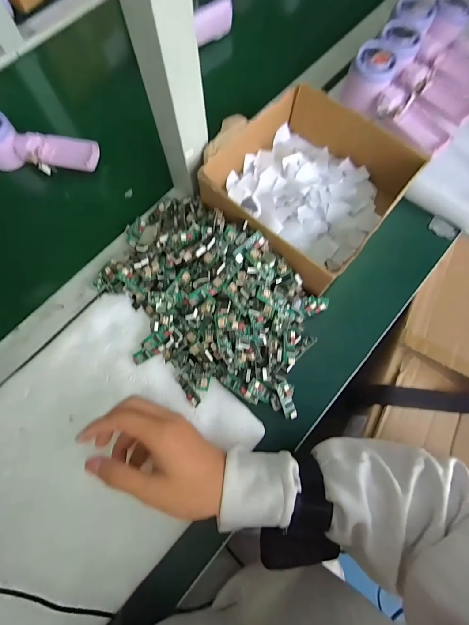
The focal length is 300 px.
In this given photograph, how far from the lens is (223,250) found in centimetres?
33.0

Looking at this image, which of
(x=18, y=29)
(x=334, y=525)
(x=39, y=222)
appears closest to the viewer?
(x=334, y=525)

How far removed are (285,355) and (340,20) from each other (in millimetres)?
803

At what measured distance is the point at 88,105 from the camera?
68.0 cm

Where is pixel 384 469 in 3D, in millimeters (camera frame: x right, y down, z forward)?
(137, 143, 275)

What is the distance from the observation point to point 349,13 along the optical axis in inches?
26.83

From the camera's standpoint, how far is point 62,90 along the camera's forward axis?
640 mm

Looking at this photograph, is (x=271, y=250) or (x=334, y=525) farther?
(x=271, y=250)

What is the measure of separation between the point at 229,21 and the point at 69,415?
2.122ft

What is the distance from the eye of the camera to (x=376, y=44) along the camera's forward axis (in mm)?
379

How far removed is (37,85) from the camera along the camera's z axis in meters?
0.567

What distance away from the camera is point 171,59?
0.823ft

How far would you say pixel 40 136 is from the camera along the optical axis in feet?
1.419

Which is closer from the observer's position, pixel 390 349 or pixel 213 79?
pixel 390 349

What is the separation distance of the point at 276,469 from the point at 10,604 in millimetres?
287

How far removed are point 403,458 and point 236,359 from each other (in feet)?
0.606

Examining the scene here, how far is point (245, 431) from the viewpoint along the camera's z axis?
329mm

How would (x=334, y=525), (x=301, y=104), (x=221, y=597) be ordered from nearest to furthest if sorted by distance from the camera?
(x=334, y=525) < (x=221, y=597) < (x=301, y=104)

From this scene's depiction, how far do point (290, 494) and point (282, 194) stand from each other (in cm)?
34.4

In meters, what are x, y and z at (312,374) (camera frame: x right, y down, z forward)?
(0.101, 0.081, 0.393)

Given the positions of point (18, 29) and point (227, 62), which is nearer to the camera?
point (18, 29)

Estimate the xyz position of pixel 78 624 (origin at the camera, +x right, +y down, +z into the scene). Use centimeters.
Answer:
(-14.7, 29.3, 28.3)

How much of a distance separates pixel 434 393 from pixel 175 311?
33.7 centimetres
